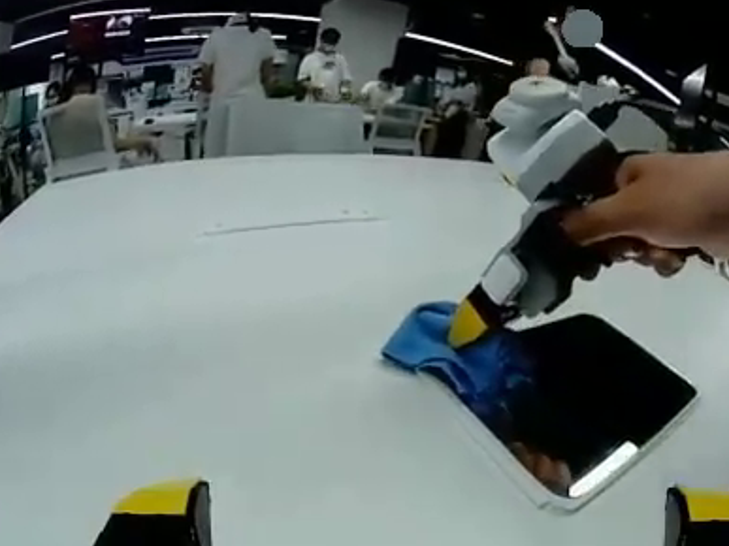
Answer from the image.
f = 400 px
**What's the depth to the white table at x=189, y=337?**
32.7 centimetres

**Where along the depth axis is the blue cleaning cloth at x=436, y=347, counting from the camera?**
29.6 centimetres

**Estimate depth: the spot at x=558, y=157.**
21.1 centimetres

